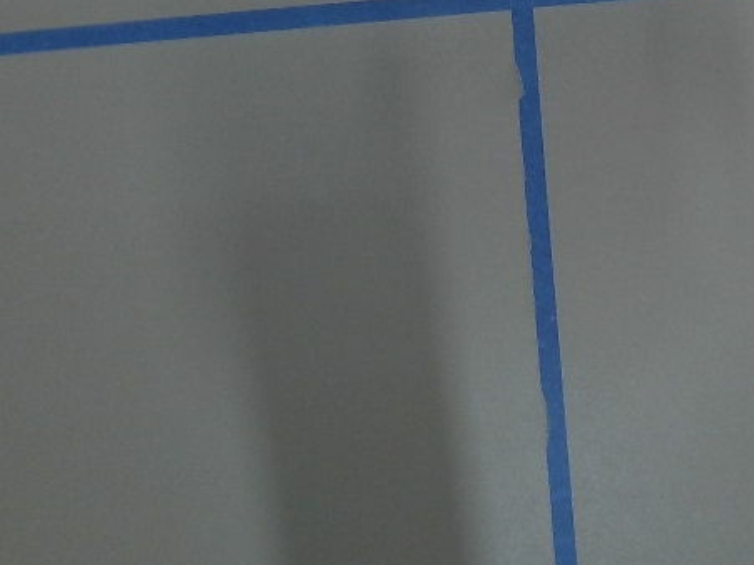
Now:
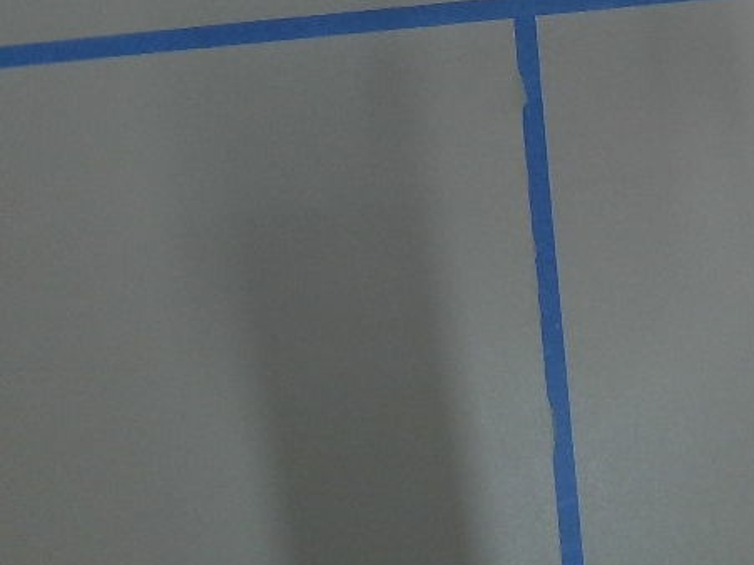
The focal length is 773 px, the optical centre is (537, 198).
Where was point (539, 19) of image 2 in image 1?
[536, 11]
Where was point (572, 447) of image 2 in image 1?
[566, 439]
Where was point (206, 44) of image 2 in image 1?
[203, 33]
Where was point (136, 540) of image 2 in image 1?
[130, 528]
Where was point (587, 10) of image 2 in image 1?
[585, 3]
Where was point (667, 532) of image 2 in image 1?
[661, 526]
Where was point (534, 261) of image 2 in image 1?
[529, 254]
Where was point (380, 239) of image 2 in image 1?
[376, 230]
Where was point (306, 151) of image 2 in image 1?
[303, 141]
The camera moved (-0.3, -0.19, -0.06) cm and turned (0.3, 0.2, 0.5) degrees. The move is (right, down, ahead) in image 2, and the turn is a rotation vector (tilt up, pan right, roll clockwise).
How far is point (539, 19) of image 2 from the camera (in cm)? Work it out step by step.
In image 1: (536, 11)
Lens distortion: small
Corrected for the turn = (536, 11) rotated by (-0.3, -0.2, -0.5) degrees = (532, 15)
Parallax in x = 532 - 539 = -7 px, too small to triangulate
Depth ≈ 35.5 cm
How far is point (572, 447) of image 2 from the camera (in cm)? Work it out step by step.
In image 1: (566, 439)
Lens distortion: small
Corrected for the turn = (566, 439) rotated by (-0.3, -0.2, -0.5) degrees = (565, 443)
Parallax in x = 565 - 572 = -7 px, too small to triangulate
Depth ≈ 36.0 cm
